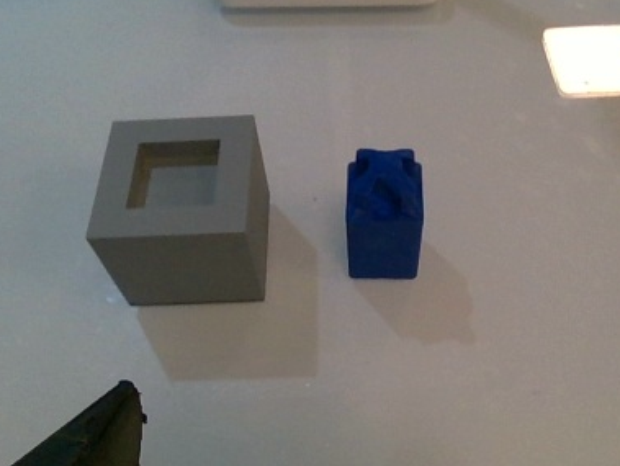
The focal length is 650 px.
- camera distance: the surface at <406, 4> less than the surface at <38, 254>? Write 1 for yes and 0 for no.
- 0
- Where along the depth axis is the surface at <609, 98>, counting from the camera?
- 0.517 meters.
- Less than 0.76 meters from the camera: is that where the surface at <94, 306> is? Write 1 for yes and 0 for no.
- 1
